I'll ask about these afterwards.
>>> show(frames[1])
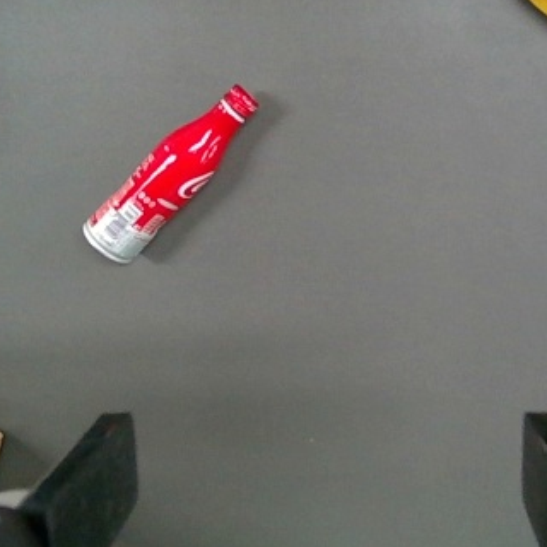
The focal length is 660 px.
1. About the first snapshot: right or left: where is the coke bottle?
left
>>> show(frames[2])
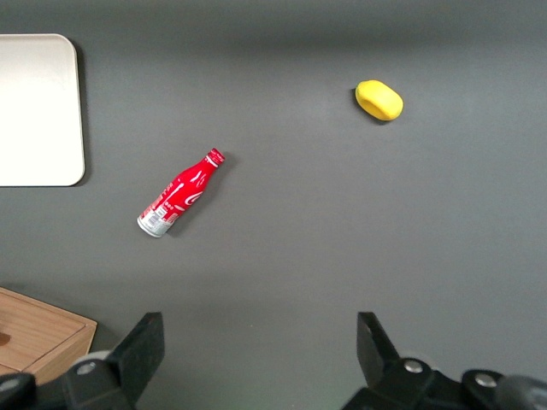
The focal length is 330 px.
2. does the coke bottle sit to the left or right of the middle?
left
